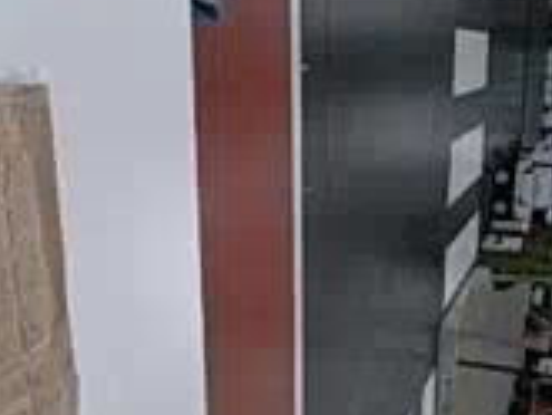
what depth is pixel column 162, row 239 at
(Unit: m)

0.528 meters

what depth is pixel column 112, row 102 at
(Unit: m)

0.463 meters

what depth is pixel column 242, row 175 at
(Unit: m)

2.641 meters

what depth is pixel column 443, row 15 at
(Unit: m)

5.882 meters

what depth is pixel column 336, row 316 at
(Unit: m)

3.782 meters

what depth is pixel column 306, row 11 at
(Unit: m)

3.171 meters

